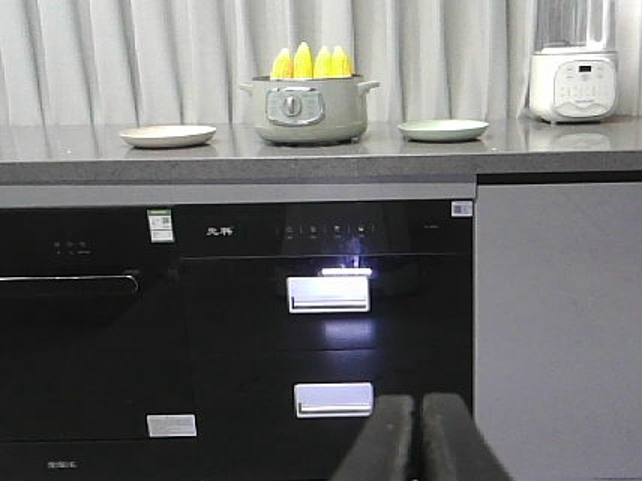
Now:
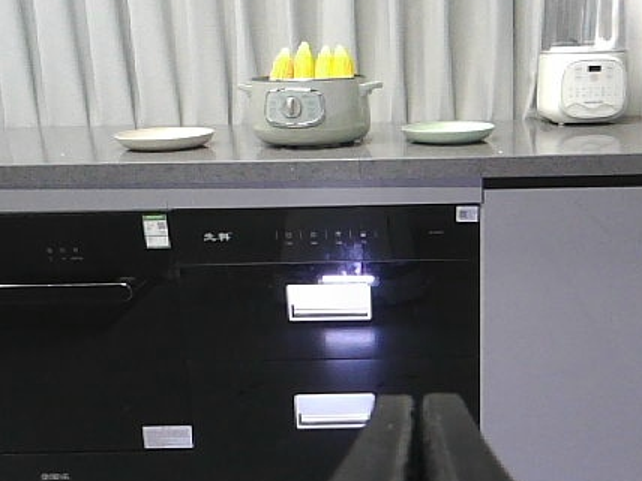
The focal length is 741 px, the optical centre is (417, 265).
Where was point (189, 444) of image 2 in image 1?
[193, 432]
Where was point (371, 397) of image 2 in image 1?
[369, 387]
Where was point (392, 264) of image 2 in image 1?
[389, 257]
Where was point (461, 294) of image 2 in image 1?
[455, 286]
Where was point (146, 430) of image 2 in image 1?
[150, 419]
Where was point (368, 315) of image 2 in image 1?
[366, 307]
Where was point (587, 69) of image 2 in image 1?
[578, 69]
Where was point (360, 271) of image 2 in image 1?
[358, 264]
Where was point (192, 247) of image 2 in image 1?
[195, 242]
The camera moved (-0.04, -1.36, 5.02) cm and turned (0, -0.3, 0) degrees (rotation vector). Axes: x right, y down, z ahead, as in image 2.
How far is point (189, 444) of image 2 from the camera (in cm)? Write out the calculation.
Match in image 1: (193, 432)
Lens distortion: small
Without the rotation = (193, 432) rotated by (0, 0.3, 0) degrees = (197, 432)
Shift in y = 432 − 444 = -12 px
Pixels from centre = 432 − 265 = 167 px
Depth = (focal length × move down − pixels from centre × move ahead) / shift = (741 × (-1.36) − 167 × 5.02) / (-12) = (-1007.76 − 838.34) / (-12) = -1846.1 / (-12) = 153.8 cm
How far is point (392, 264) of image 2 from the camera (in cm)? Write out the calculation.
Match in image 1: (389, 257)
Lens distortion: small
Without the rotation = (389, 257) rotated by (0, 0.3, 0) degrees = (393, 257)
Shift in y = 257 − 264 = -7 px, too small to triangulate
Depth by eye ≈ 142.3 cm
